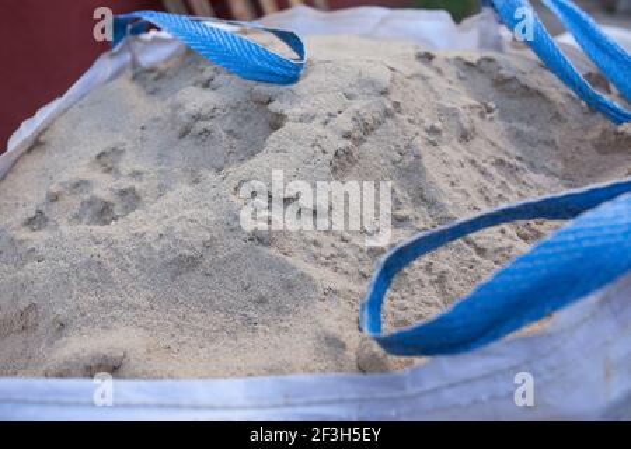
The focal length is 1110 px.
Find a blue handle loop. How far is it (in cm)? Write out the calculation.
Location: (223, 45)
Endpoints: (117, 16), (303, 66)
Size in pixels = √((303 − 117)² + (66 − 16)²) = 193 px
Physical size ≈ 27.0 cm
Distance = focal length × physical size ÷ size in pixels = 1110 × 27.0 ÷ 193 = 155.3 cm
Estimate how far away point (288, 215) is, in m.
1.37
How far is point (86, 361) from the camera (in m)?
1.27
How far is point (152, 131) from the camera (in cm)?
160.3
